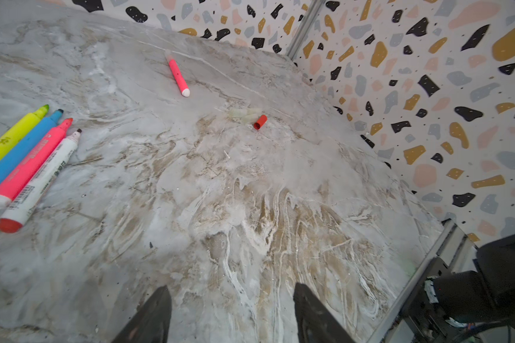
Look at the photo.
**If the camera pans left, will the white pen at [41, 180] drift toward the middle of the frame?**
Yes.

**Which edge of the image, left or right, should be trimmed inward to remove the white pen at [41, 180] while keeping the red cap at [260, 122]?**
Left.

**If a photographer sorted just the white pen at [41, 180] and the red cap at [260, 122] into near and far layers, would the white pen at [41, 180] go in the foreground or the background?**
The foreground.

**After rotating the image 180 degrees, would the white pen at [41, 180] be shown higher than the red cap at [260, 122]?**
Yes.

